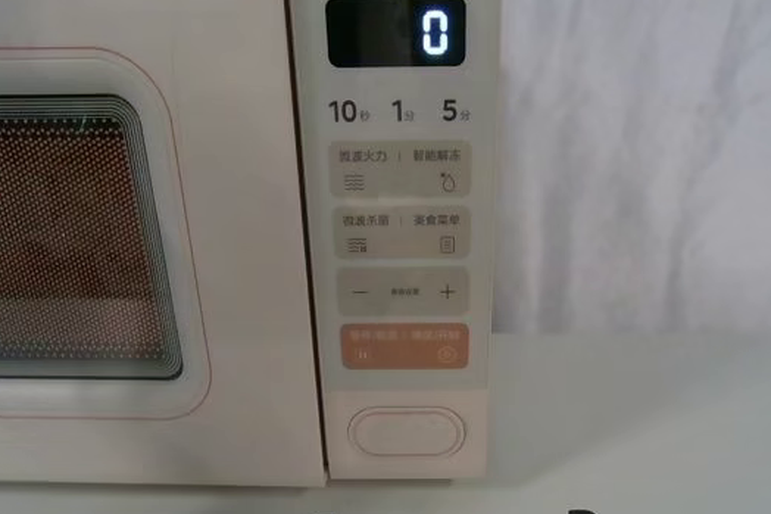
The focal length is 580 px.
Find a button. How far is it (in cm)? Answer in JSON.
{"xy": [408, 433], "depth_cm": 28.6}
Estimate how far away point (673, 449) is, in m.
0.344
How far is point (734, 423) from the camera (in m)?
0.372
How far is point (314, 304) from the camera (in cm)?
26.5
